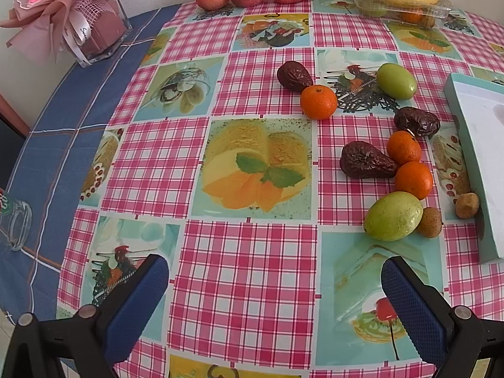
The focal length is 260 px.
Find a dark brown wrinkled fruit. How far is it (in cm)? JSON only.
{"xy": [360, 159], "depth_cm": 20.7}
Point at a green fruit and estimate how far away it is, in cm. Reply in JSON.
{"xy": [395, 216], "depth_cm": 17.5}
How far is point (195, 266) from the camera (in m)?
0.207
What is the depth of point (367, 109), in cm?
26.3
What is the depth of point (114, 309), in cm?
6.3
